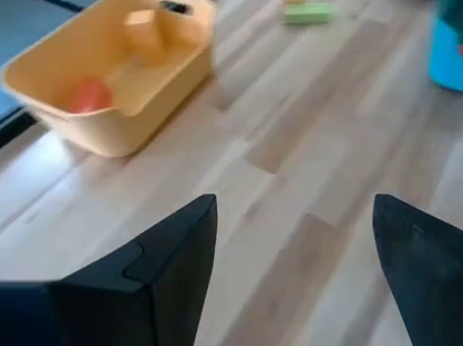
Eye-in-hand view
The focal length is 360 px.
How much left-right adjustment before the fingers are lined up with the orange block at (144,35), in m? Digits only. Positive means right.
-0.155
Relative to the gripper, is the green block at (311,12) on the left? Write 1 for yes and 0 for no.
0
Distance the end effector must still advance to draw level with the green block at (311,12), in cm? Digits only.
42.9
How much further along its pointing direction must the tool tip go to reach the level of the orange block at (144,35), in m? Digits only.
0.347
